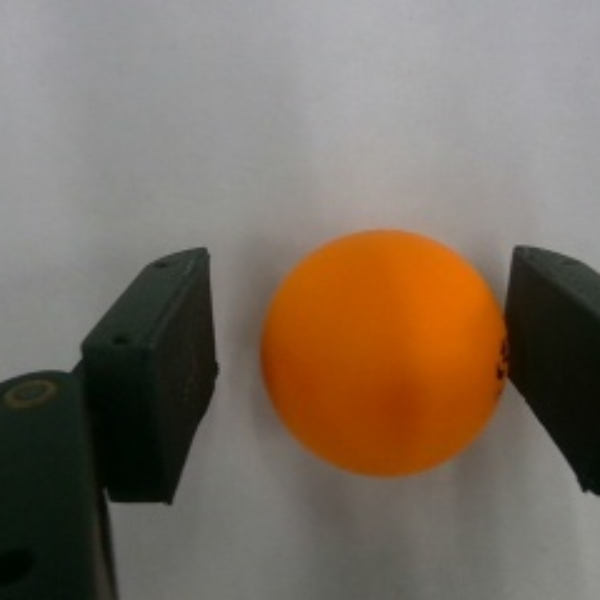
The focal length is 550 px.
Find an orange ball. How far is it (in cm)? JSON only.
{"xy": [386, 353], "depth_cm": 7.7}
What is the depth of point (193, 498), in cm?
10.9
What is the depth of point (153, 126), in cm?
11.2
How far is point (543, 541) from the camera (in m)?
0.109
